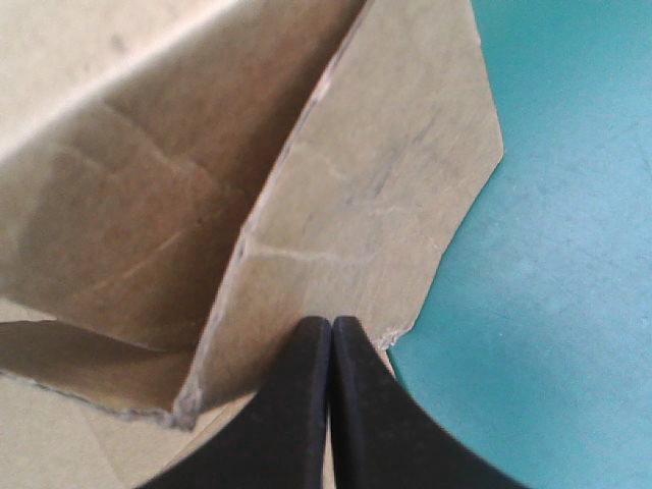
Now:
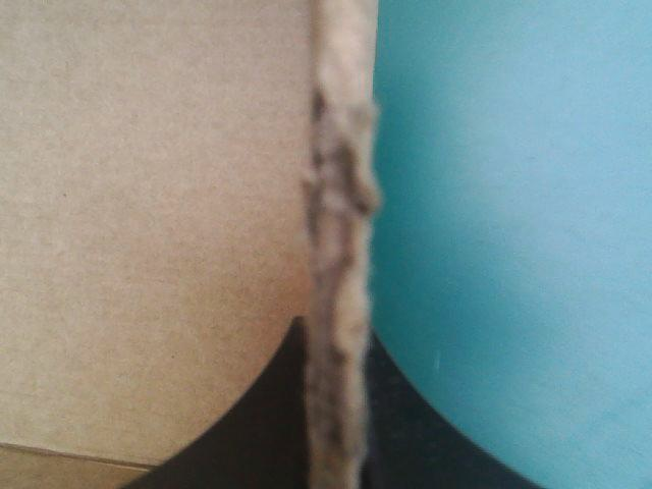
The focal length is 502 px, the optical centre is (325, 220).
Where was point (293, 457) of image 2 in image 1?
on the gripper
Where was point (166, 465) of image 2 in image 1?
on the gripper
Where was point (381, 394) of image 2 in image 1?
on the gripper
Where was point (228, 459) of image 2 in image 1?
on the gripper
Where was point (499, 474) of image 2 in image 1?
on the gripper
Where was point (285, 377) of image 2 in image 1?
on the gripper
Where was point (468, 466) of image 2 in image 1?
on the gripper
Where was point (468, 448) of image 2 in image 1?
on the gripper
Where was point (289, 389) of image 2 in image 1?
on the gripper
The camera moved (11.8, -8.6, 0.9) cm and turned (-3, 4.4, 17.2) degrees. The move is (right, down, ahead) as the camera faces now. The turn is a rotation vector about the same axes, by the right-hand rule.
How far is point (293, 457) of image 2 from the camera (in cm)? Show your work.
In image 1: it moves with the camera, so can't triangulate
Estimated depth ≈ 6.6 cm
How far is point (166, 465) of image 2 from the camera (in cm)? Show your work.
In image 1: it moves with the camera, so can't triangulate
Estimated depth ≈ 6.3 cm
